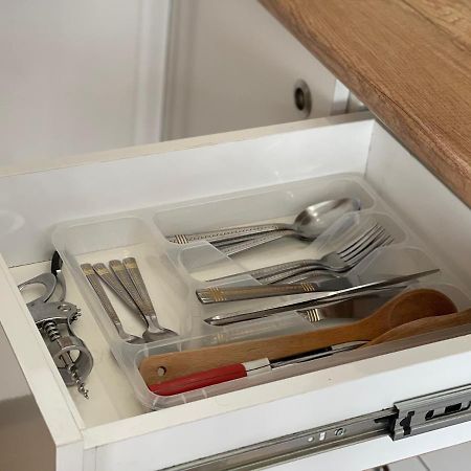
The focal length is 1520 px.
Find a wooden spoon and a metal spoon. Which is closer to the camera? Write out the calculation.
Wooden spoon: at (296, 342), depth: about 130.9 cm
Metal spoon: at (298, 227), depth: about 150.5 cm
Depths: 130.9 < 150.5
Closer to the camera: wooden spoon
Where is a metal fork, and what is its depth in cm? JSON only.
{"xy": [323, 263], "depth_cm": 144.3}
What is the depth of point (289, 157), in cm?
152.4
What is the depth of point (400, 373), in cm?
120.4
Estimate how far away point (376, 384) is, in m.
1.197
